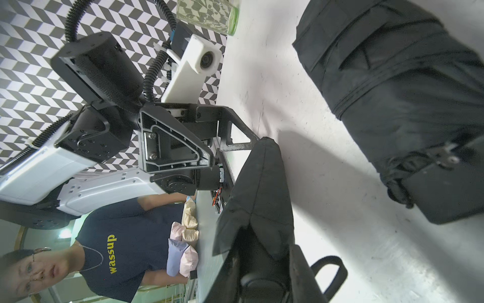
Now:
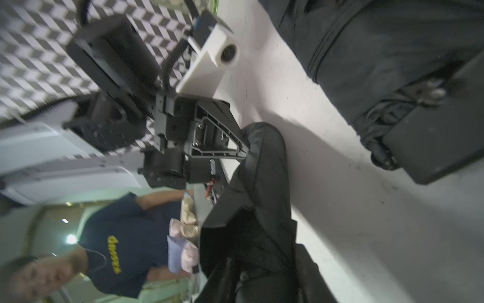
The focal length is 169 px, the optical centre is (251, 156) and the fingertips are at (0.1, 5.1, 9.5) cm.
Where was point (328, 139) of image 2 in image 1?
[350, 162]
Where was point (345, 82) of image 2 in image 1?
[371, 130]
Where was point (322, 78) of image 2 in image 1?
[347, 119]
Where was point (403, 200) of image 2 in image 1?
[415, 233]
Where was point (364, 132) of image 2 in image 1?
[385, 173]
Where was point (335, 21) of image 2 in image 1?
[366, 80]
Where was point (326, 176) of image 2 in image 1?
[343, 199]
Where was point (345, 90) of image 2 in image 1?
[370, 135]
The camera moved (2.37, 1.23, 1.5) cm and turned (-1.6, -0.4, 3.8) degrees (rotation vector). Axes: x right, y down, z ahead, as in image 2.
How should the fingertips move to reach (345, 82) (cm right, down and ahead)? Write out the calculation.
Match in image 1: (371, 130)
Lens distortion: small
Without the rotation = (371, 130) rotated by (1.6, 0.4, -3.8) degrees = (371, 117)
Parallax in y = 117 - 82 = 35 px
Pixels from centre = 117 - 156 = -39 px
Depth = (focal length * move down - pixels from centre * move ahead) / parallax = (169 * 1.23 - (-39) * 1.5) / 35 = (207.87 - (-58.5)) / 35 = 266.37 / 35 = 7.6 cm
Right of the camera ≈ 4.2 cm
Down from the camera ≈ -3.1 cm
From the fingertips = (right, down, depth) - fingertips = (4.2, -3.1, 7.6) - (0.1, 5.1, 9.5) = (4.1, -8.2, -1.9) cm
Between the fingers? no
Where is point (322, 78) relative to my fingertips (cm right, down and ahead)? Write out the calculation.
Match in image 1: (347, 119)
Lens distortion: small
Without the rotation = (347, 119) rotated by (1.6, 0.4, -3.8) degrees = (346, 107)
Parallax in y = 107 - 78 = 29 px
Pixels from centre = 107 - 156 = -49 px
Depth = (focal length * move down - pixels from centre * move ahead) / parallax = (169 * 1.23 - (-49) * 1.5) / 29 = (207.87 - (-73.5)) / 29 = 281.37 / 29 = 9.7 cm
Right of the camera ≈ 4.0 cm
Down from the camera ≈ -4.2 cm
From the fingertips = (right, down, depth) - fingertips = (4.0, -4.2, 9.7) - (0.1, 5.1, 9.5) = (3.9, -9.3, 0.2) cm
Between the fingers? no
